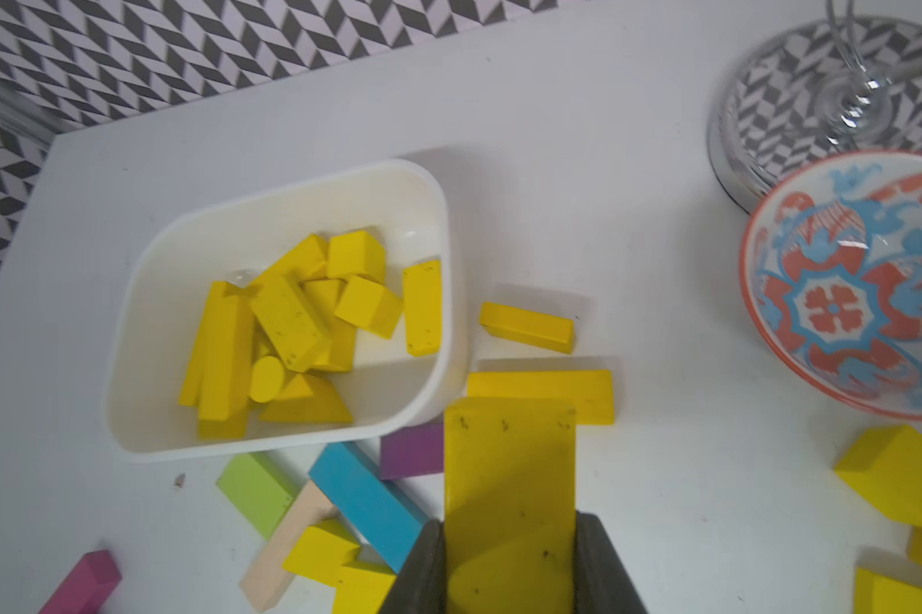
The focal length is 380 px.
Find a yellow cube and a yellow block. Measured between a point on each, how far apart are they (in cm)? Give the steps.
Yellow cube: pixel (355, 256), depth ≈ 27.8 cm
Yellow block: pixel (508, 437), depth ≈ 8.5 cm
Gap across the image ≈ 11.8 cm
Depth gap = 27.8 − 8.5 = 19.3 cm
Total distance = √(gap across the image² + depth gap²) = √(11.8² + 19.3²) = 22.6 cm
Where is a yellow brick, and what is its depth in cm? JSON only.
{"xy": [902, 473], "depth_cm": 17.5}
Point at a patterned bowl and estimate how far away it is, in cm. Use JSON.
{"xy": [875, 256], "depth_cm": 21.5}
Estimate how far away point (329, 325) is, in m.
0.27
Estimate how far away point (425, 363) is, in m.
0.27
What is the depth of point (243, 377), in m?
0.26
